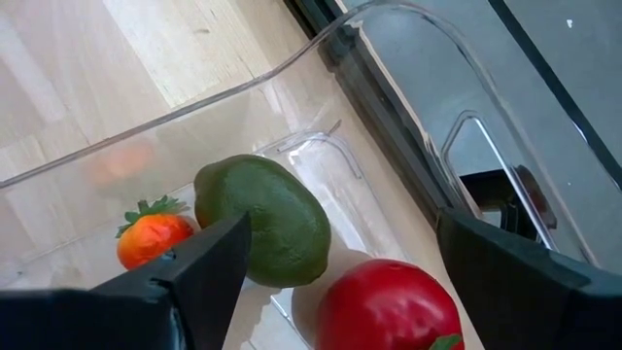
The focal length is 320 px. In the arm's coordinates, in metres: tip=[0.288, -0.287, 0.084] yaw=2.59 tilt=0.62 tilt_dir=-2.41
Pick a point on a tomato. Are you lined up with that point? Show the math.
Tomato: at (390, 306)
Spot straight below the gripper: (324, 233)
Offset right in the image ~ 0.025 m
Offset up in the image ~ -0.028 m
Image right, in the arm's axes = (cos(yaw), sin(yaw)) = (cos(2.59), sin(2.59)) = (-0.852, 0.524)
Image up, in the arm's axes = (-sin(yaw), cos(yaw)) = (-0.524, -0.852)
Move = offset right * image right + offset up * image up = 0.025 * (-0.852, 0.524) + (-0.028) * (-0.524, -0.852) = (-0.007, 0.037) m
Goal = tip + move = (0.288, -0.287) + (-0.007, 0.037) = (0.281, -0.250) m
Distance to move = sqrt((-0.007)**2 + 0.037**2) = 0.038 m
Lined up (within 0.02 m)? 0.038 >= 0.02, so no
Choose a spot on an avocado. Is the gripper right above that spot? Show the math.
Avocado: at (262, 219)
Spot straight below the gripper: (324, 233)
Offset right in the image ~ -0.026 m
Offset up in the image ~ 0.005 m
Image right, in the arm's axes = (cos(yaw), sin(yaw)) = (cos(2.59), sin(2.59)) = (-0.852, 0.524)
Image up, in the arm's axes = (-sin(yaw), cos(yaw)) = (-0.524, -0.852)
Move = offset right * image right + offset up * image up = -0.026 * (-0.852, 0.524) + 0.005 * (-0.524, -0.852) = (0.020, -0.018) m
Goal = tip + move = (0.288, -0.287) + (0.020, -0.018) = (0.308, -0.305) m
Distance to move = sqrt(0.020**2 + (-0.018)**2) = 0.027 m
Lined up (within 0.02 m)? 0.027 >= 0.02, so no
